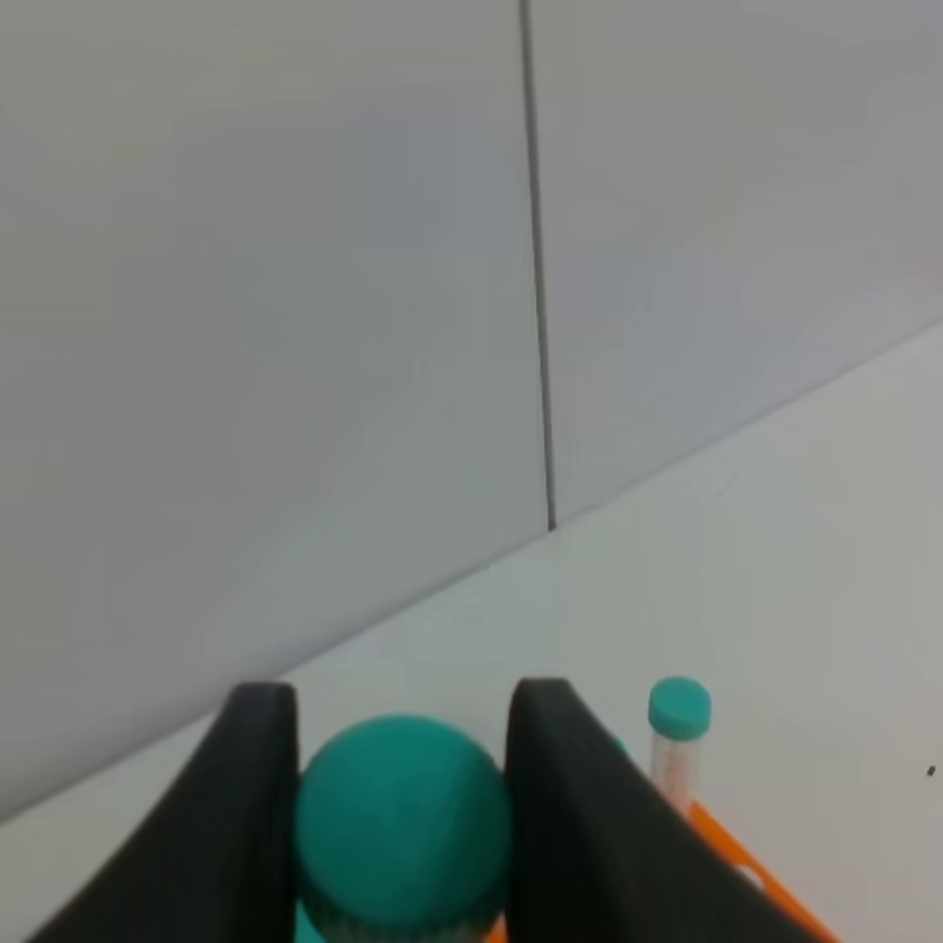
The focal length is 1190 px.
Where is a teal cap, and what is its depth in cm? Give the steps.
Position in the image: (405, 810)
Opposite edges: (295, 828), (509, 828)
Size in the image = 509 − 295 = 214 px
Real size ≈ 1.9 cm
Distance from the camera = focal length × real size / size in the image = 1190 × 1.9 / 214 = 10.6 cm
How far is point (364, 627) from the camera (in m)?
0.697
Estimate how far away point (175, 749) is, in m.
0.635
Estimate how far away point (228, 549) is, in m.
0.618
